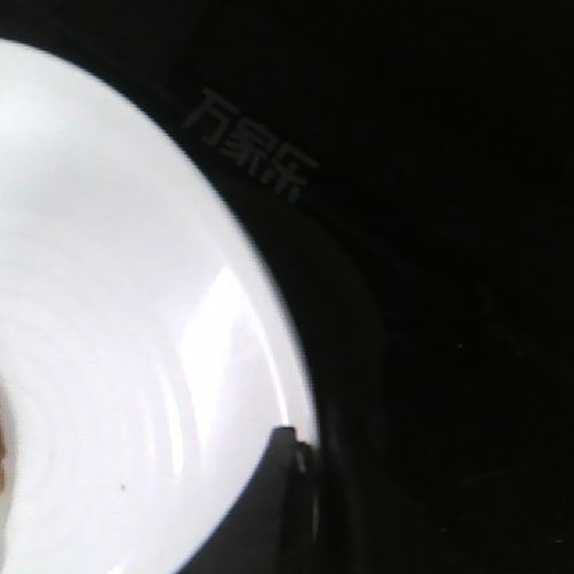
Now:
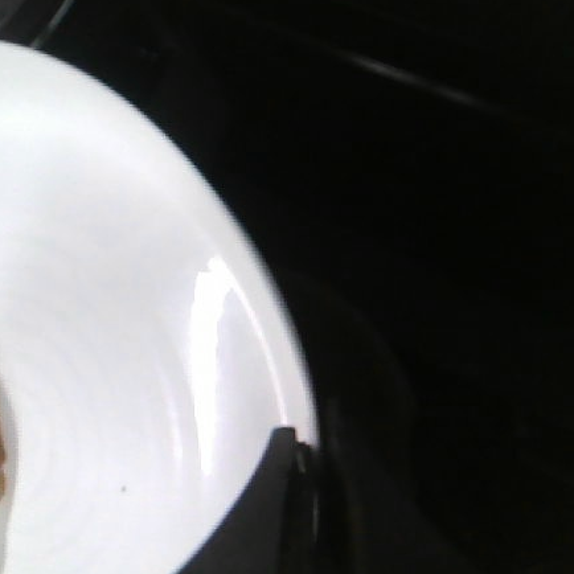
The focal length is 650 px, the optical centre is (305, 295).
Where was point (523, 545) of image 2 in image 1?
[565, 383]
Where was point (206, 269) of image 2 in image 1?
moved
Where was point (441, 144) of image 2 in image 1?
out of view
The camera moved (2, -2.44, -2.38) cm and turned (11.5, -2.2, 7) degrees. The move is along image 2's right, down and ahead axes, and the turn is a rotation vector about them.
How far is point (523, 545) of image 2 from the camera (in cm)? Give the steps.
Same point in image 1: (565, 383)
Lens distortion: small
Corrected for the turn = (565, 383) rotated by (-11.5, 2.2, -7) degrees = (624, 487)
Shift in x = 624 − 523 = 101 px
Pixels from centre = 624 − 305 = 319 px
Depth = (focal length × move right − pixels from centre × move ahead) ÷ shift = (650 × 2 − 319 × (-2.38)) ÷ 101 = (1300 − (-759.22)) ÷ 101 = 2059.22 ÷ 101 = 20.4 cm
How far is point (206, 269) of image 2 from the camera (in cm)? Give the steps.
Same point in image 1: it moved, so can't triangulate
Estimated depth ≈ 13.8 cm
